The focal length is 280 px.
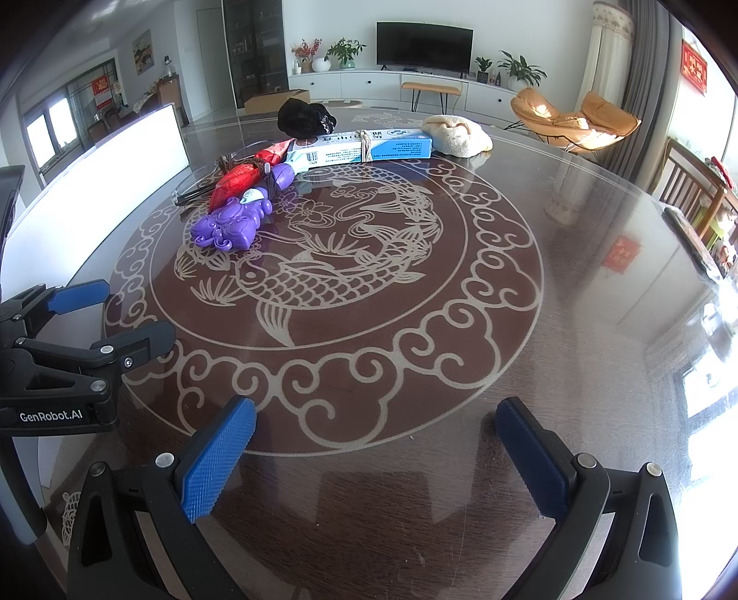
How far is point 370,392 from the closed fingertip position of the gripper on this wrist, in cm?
1.3

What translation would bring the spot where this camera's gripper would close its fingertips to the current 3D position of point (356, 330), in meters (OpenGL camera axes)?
(-0.010, 0.030, -0.007)

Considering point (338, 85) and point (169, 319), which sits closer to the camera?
point (169, 319)

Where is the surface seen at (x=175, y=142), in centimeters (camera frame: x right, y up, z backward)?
(-25.8, 22.7, -24.9)

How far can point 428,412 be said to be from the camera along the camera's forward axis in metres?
0.11

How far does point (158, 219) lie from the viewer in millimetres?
209

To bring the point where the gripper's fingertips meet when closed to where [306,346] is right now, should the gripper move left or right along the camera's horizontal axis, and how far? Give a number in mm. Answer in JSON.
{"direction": "left", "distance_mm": 33}

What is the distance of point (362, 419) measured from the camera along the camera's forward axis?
0.11m

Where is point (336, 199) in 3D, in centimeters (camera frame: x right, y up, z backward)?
(-2.9, 9.1, -20.5)

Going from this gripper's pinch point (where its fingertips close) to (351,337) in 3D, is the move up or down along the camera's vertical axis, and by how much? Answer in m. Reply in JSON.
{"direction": "up", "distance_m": 0.027}

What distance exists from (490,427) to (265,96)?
10.224ft

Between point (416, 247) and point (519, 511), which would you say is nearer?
point (519, 511)

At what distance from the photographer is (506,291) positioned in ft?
0.49

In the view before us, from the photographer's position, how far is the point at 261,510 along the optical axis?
0.282 feet

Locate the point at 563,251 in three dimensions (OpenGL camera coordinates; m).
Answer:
(0.144, 0.050, -0.176)

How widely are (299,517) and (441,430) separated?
6.7 cm

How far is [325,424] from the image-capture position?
0.357 ft

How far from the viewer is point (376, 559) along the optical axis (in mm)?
76

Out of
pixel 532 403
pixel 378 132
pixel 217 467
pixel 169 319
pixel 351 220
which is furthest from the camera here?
pixel 378 132

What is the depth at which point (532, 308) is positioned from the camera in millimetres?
144

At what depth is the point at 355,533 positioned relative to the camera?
0.08 meters

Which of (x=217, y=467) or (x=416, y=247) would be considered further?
(x=416, y=247)

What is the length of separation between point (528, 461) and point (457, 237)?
5.68 inches

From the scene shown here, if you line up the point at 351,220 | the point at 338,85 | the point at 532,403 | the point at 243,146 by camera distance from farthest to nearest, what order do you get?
the point at 338,85, the point at 243,146, the point at 351,220, the point at 532,403

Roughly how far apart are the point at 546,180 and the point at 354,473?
0.33m

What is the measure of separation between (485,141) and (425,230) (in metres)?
0.19

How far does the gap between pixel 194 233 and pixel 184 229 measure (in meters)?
0.05
